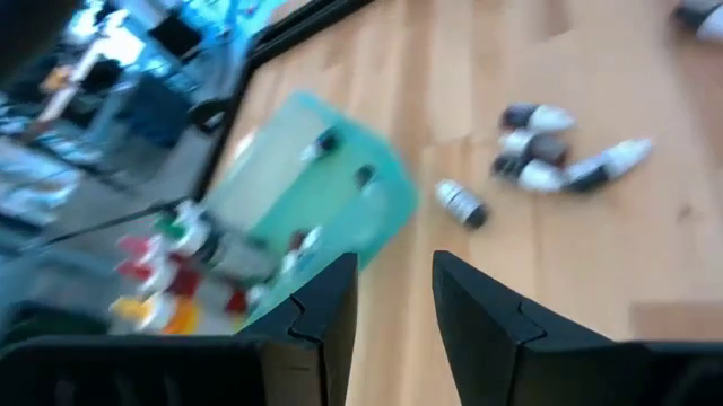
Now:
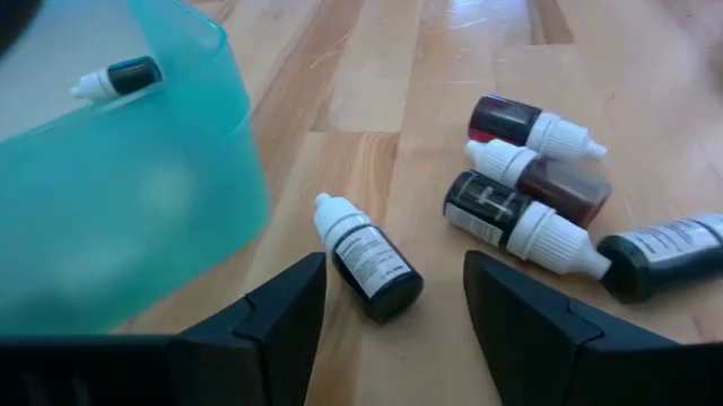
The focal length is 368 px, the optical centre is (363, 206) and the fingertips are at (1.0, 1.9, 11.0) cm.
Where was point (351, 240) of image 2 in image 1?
[454, 201]
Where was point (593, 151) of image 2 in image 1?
[561, 126]
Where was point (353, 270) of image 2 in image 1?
[455, 215]
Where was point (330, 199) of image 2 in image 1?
[443, 184]
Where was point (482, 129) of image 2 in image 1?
[510, 125]
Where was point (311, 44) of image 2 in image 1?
[408, 86]
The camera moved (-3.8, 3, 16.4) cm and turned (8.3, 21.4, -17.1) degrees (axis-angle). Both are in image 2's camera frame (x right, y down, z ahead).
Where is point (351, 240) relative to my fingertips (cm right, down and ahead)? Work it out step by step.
Match in image 1: (454, 201)
Lens distortion: small
Corrected for the turn = (454, 201) rotated by (-8.3, -21.4, 17.1) degrees = (306, 260)
Disparity in x = 306 − 351 = -45 px
Pixels from centre = 306 − 363 = -57 px
Depth = (focal length × move right − pixels from centre × move ahead) / disparity = (368 × (-3.8) − (-57) × 16.4) / (-45) = (-1398.4 − (-934.8)) / (-45) = -463.6 / (-45) = 10.3 cm
Right of the camera = (x − centre x) × depth / focal length = (351 − 363) × 10.3 / 368 = -0.3 cm
Down from the camera = (y − centre y) × depth / focal length = (240 − 206) × 10.3 / 368 = 1.0 cm
Offset = (right, down, depth) − fingertips = (-0.3, 1.0, 10.3) − (1.0, 1.9, 11.0) = (-1.3, -0.9, -0.7) cm
Is that point where the fingertips would close? maybe
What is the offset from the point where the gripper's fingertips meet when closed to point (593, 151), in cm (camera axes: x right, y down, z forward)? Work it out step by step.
Match in image 1: (561, 126)
Lens distortion: small
Corrected for the turn = (561, 126) rotated by (-8.3, -21.4, 17.1) degrees = (413, 221)
Disparity in x = 413 − 593 = -180 px
Pixels from centre = 413 − 363 = 50 px
Depth = (focal length × move right − pixels from centre × move ahead) / disparity = (368 × (-3.8) − 50 × 16.4) / (-180) = (-1398.4 − 820) / (-180) = -2218.4 / (-180) = 12.3 cm
Right of the camera = (x − centre x) × depth / focal length = (593 − 363) × 12.3 / 368 = 7.7 cm
Down from the camera = (y − centre y) × depth / focal length = (151 − 206) × 12.3 / 368 = -1.8 cm
Offset = (right, down, depth) − fingertips = (7.7, -1.8, 12.3) − (1.0, 1.9, 11.0) = (6.7, -3.7, 1.3) cm
Is that point where the fingertips would close? no
